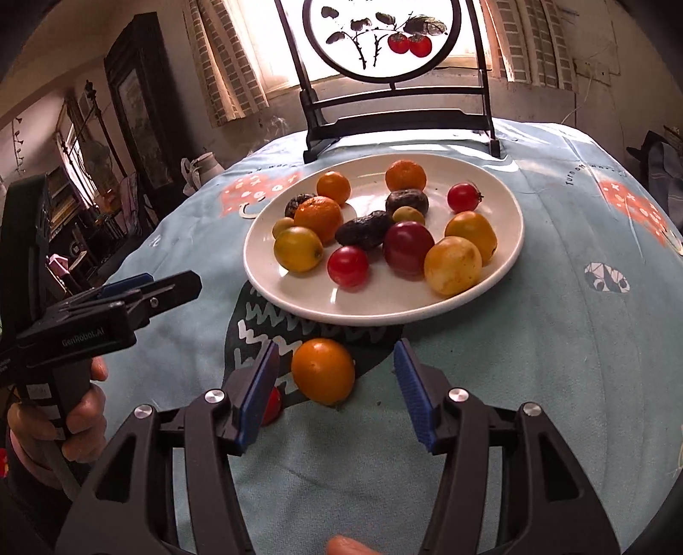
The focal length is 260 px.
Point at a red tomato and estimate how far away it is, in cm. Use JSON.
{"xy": [347, 264], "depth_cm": 18.3}
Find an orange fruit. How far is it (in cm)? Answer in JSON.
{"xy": [323, 372], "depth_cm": 13.1}
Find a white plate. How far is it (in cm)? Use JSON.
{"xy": [389, 299], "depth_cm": 18.1}
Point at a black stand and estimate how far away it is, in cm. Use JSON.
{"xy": [323, 133], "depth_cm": 48.1}
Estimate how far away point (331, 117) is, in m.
1.022
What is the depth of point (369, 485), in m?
0.103
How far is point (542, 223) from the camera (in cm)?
19.0
